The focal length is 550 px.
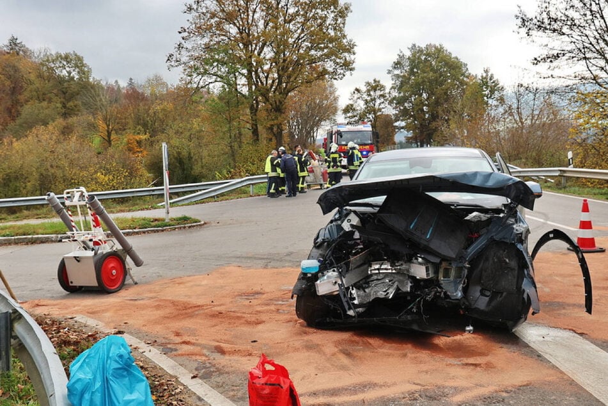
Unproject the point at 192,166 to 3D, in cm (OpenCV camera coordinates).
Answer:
(-573, -186, 2842)

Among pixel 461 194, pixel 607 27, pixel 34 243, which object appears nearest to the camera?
pixel 461 194

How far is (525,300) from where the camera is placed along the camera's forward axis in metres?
5.01

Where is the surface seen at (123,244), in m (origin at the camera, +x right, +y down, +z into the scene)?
(-2.74, 0.64, 8.38)

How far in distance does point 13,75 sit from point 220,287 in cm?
5026

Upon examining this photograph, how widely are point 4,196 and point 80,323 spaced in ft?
63.1

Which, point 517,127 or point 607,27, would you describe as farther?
point 517,127

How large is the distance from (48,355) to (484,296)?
3.74 metres

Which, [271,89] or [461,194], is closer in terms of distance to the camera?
[461,194]

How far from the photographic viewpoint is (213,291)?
25.3 feet

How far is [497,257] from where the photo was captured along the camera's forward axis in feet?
16.8

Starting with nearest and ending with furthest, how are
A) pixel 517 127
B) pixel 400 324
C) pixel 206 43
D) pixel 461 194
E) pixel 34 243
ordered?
1. pixel 400 324
2. pixel 461 194
3. pixel 34 243
4. pixel 517 127
5. pixel 206 43

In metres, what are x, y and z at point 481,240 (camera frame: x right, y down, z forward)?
(1.66, 0.35, 5.18)

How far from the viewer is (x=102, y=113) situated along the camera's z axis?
40656mm

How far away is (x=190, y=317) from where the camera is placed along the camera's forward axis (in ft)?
20.5

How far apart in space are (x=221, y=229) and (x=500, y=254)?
1011 centimetres

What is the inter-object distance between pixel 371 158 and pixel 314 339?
3.27 metres

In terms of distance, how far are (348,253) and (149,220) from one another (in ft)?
36.9

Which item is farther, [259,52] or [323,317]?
[259,52]

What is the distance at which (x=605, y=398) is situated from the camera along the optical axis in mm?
3773

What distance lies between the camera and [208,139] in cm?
3195

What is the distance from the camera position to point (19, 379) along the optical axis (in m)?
4.08

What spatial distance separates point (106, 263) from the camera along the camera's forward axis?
26.6ft
